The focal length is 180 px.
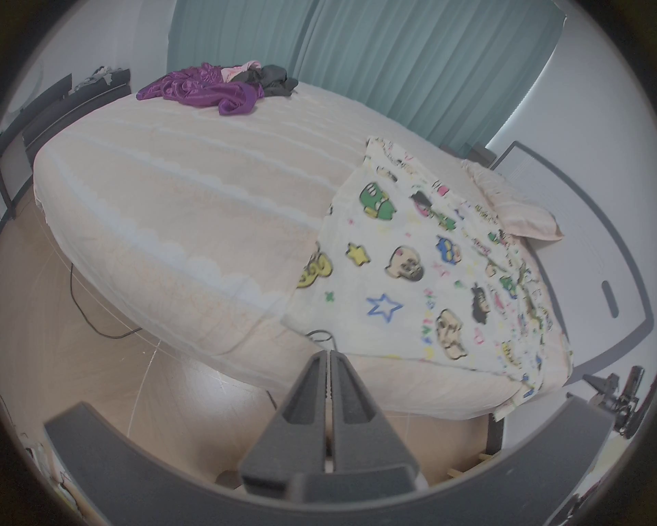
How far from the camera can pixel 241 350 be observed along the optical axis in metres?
0.10

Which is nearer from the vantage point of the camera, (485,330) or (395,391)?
(395,391)

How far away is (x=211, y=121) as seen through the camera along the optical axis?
8.22 inches

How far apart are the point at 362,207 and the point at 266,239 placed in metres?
0.11

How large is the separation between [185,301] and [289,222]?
0.313 feet

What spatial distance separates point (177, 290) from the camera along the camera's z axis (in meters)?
0.09

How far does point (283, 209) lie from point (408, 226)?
0.14 metres

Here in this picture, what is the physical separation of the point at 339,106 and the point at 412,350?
834 mm

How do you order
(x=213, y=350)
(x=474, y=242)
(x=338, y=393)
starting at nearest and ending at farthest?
1. (x=338, y=393)
2. (x=213, y=350)
3. (x=474, y=242)

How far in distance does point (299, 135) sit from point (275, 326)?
29.4 cm

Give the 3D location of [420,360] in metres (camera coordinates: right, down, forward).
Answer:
(0.070, 0.074, 0.114)

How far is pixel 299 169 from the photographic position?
0.19 m

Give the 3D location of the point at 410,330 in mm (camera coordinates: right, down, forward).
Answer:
(63, 51, 123)

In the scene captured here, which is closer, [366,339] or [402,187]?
[366,339]

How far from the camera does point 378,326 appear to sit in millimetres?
116

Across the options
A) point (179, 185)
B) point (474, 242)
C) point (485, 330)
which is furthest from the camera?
point (474, 242)

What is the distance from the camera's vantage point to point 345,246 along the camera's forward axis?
14.5 cm

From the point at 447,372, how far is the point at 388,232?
143mm

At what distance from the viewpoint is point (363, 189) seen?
0.21m

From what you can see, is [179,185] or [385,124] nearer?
[179,185]

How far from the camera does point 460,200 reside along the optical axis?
0.35m

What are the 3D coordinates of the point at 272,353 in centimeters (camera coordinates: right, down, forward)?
(-3.6, 5.9, 10.5)

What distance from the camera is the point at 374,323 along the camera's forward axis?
0.383 ft
